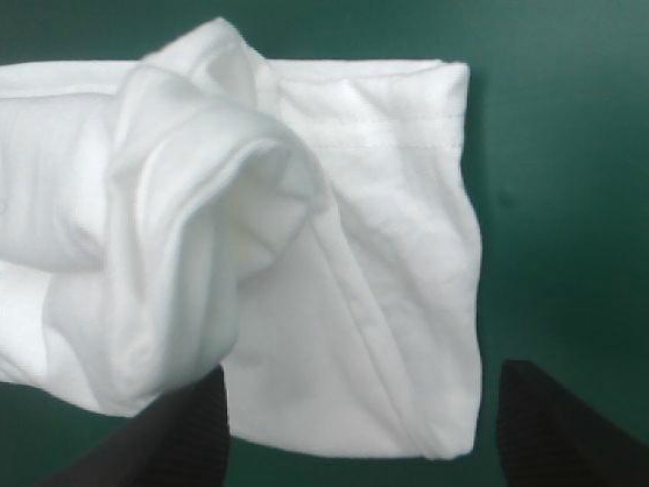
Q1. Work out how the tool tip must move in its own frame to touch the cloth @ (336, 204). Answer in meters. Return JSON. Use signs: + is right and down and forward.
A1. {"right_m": -0.005, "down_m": -0.028, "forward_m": 0.055}

